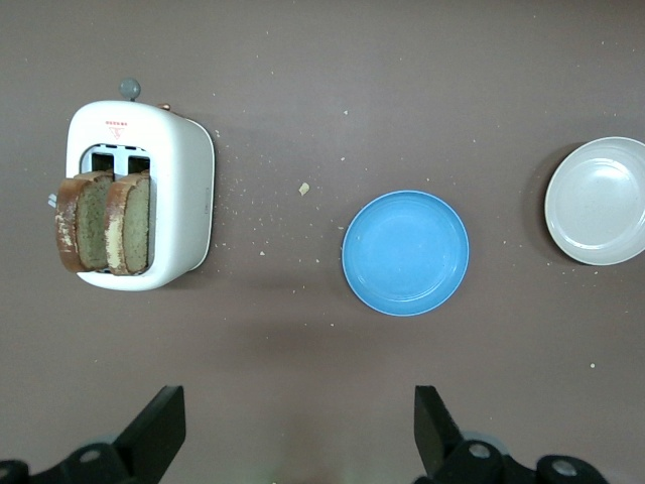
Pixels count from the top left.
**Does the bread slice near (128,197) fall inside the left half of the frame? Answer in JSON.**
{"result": "yes"}

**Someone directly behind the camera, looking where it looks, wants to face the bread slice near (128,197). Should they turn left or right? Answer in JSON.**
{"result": "left"}

